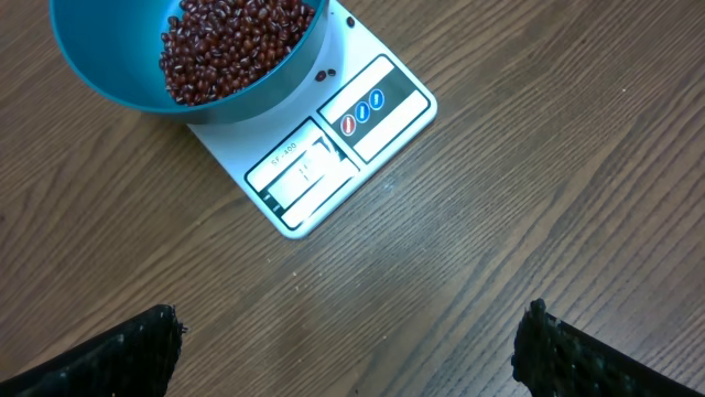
- Left or right of the claw is the blue bowl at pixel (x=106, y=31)?
- Left
- how far left or right do the fingers have to go to be in line with the white scale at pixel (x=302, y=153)
[cm]
- Left: 3.8 centimeters
- Along the gripper's axis, how far is the blue bowl ahead of the jaws? [cm]
- 18.7 centimeters
- Looking at the wrist feed, should the fingers be moved up or down to point at the blue bowl?
- Up
